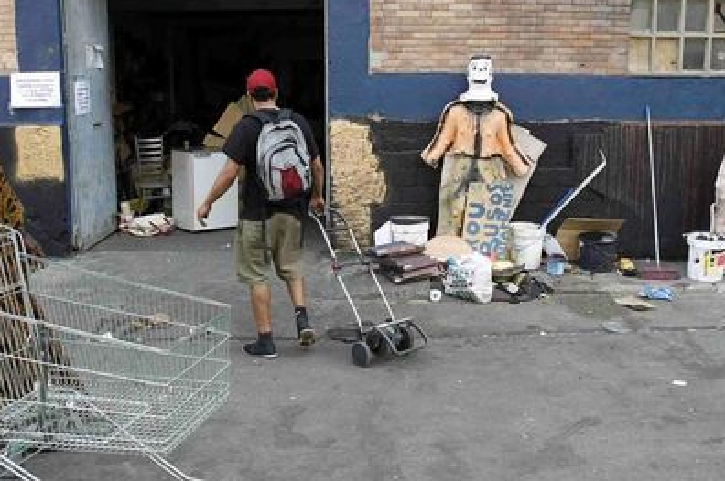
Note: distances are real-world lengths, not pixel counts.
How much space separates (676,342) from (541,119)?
297 centimetres

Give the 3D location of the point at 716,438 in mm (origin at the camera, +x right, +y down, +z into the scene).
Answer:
(1850, 1030, 4665)

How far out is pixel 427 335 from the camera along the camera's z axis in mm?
6548

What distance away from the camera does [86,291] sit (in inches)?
301

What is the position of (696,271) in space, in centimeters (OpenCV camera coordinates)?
(304, 28, 805)

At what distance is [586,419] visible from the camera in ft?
16.3

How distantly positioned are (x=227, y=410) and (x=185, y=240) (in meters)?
4.86

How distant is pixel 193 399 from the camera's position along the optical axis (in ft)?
11.7

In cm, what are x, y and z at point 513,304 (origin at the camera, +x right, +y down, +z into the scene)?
(124, 52, 732)

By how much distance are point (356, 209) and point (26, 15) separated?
3.63 metres

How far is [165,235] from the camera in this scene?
1005 centimetres

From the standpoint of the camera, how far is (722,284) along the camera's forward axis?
7.95m

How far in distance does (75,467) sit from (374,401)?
1682 mm

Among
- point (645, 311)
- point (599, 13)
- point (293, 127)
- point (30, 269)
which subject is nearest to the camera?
point (30, 269)

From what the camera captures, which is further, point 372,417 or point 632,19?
point 632,19

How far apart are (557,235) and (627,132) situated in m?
1.21

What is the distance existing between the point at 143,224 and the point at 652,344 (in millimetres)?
5921

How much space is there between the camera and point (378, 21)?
332 inches

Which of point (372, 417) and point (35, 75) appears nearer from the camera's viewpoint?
point (372, 417)

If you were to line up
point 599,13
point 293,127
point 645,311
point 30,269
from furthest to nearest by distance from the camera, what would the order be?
1. point 599,13
2. point 645,311
3. point 293,127
4. point 30,269

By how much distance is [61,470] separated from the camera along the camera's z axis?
172 inches

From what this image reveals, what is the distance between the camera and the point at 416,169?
8.66 metres

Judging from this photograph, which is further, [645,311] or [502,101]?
[502,101]
